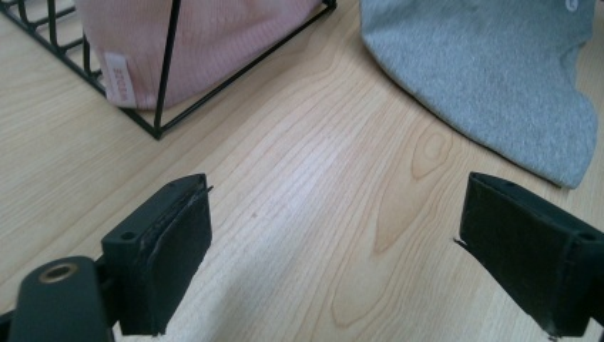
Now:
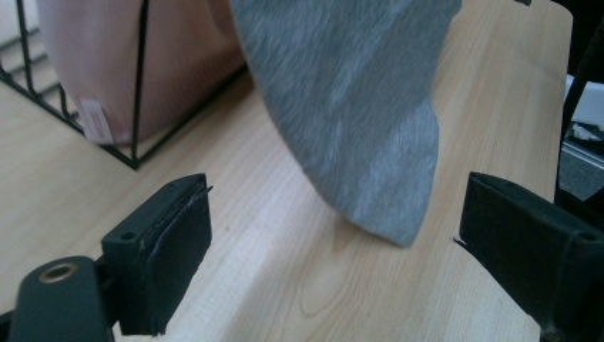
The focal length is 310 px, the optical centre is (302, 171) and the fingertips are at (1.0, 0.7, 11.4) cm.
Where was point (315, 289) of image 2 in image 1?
[351, 296]
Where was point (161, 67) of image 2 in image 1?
[198, 21]
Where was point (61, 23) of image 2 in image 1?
out of view
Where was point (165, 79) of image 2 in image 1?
[200, 39]
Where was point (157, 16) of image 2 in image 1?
out of view
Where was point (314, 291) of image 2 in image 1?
[349, 298]
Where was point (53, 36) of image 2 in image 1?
out of view
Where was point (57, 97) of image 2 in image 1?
[81, 53]
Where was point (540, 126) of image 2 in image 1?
out of view
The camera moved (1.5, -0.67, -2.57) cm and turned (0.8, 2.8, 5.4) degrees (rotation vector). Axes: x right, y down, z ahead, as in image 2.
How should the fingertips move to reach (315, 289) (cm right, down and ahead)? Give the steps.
In image 1: (351, 296)
Lens distortion: small
With the camera's turn undone = (351, 296) rotated by (-0.8, -2.8, -5.4) degrees = (348, 296)
Parallax in x = 348 − 315 = 33 px
Pixels from centre = 348 − 302 = 46 px
Depth = (focal length × move right − pixels from centre × move ahead) ÷ parallax = (310 × 1.5 − 46 × (-2.57)) ÷ 33 = (465 − (-118.22)) ÷ 33 = 583.22 ÷ 33 = 17.7 cm
Right of the camera = (x − centre x) × depth ÷ focal length = (315 − 302) × 17.7 ÷ 310 = 0.7 cm
Down from the camera = (y − centre y) × depth ÷ focal length = (289 − 171) × 17.7 ÷ 310 = 6.7 cm
From the fingertips = (right, down, depth) − fingertips = (0.7, 6.7, 17.7) − (1.0, 0.7, 11.4) = (-0.3, 6.0, 6.3) cm
If I closed now, would that point be between the fingertips? no
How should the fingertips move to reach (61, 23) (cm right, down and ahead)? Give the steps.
In image 1: out of view, so can't triangulate
Depth ≈ 13.7 cm
Right of the camera = (x − centre x) × depth ÷ focal length = (61 − 302) × 13.7 ÷ 310 = -10.7 cm
Down from the camera = (y − centre y) × depth ÷ focal length = (23 − 171) × 13.7 ÷ 310 = -6.5 cm
From the fingertips = (right, down, depth) − fingertips = (-10.7, -6.5, 13.7) − (1.0, 0.7, 11.4) = (-11.7, -7.2, 2.3) cm
If I closed now, would that point be between the fingertips? no
